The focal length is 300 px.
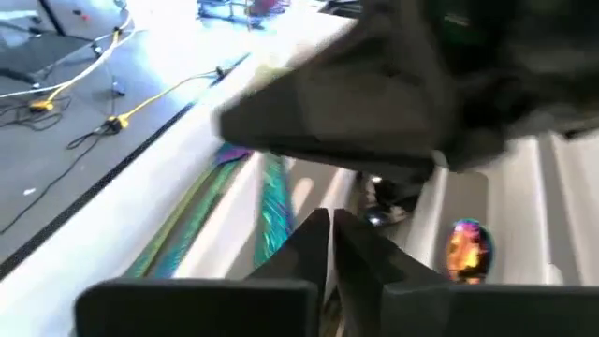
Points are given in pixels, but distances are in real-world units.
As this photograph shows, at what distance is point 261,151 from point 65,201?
167.8 cm

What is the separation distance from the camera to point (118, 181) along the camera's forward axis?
0.189 m

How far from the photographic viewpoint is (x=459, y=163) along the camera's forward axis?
10.6cm

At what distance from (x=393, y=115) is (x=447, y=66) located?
20 millimetres

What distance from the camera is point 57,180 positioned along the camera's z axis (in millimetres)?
1473

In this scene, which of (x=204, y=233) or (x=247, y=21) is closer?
(x=204, y=233)

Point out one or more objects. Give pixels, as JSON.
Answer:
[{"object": "orange-gold spoon bowl", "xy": [465, 248]}]

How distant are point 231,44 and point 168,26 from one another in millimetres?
657

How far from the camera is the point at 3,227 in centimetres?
129.3

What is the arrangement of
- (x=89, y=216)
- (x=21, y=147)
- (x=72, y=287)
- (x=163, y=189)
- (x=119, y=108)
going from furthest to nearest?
(x=119, y=108), (x=21, y=147), (x=163, y=189), (x=89, y=216), (x=72, y=287)

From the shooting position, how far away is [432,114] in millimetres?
88

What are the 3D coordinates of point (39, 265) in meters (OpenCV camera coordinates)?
(-0.134, 0.048, 0.153)

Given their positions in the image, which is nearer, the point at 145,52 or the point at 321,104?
the point at 321,104

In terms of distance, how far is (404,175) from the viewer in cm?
13.6

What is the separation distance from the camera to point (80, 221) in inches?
6.66

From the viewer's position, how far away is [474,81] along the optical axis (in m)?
0.084

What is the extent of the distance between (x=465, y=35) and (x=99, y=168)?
1.811 metres

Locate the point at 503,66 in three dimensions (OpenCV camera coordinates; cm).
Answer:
(5.5, -2.9, 8.3)
